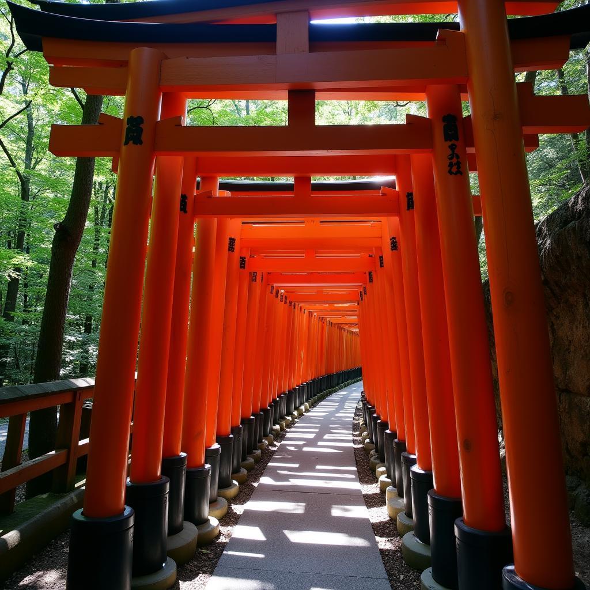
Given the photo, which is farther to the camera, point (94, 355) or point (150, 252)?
point (94, 355)

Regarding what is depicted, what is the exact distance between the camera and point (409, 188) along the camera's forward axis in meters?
4.39

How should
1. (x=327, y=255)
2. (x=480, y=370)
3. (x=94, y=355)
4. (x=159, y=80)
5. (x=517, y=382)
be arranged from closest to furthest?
(x=517, y=382) < (x=480, y=370) < (x=159, y=80) < (x=327, y=255) < (x=94, y=355)

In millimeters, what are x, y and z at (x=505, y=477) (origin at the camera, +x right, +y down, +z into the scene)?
(2872, 2502, 5344)

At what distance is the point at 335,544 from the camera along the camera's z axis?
4.11 meters

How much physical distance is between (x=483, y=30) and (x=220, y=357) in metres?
4.56

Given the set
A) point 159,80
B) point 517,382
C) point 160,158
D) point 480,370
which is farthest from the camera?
point 160,158

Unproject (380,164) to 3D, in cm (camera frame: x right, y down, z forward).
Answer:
(101, -155, 463)

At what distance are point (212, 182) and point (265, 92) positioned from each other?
2013 mm

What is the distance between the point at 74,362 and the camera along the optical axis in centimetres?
1521

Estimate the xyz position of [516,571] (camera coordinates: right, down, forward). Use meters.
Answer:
(1.29, 1.61, 2.27)

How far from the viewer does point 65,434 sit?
4.25 meters

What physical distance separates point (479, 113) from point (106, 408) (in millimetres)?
3422

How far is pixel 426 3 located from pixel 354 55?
1055 mm

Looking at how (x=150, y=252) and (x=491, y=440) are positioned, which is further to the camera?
(x=150, y=252)

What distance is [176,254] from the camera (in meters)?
4.12

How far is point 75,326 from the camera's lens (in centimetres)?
1596

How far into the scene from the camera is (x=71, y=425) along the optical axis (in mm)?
4230

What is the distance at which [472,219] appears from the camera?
9.96 ft

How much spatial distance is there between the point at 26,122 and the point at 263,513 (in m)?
20.2

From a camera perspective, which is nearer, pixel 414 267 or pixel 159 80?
pixel 159 80

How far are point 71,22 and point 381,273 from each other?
526cm

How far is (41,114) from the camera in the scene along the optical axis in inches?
626
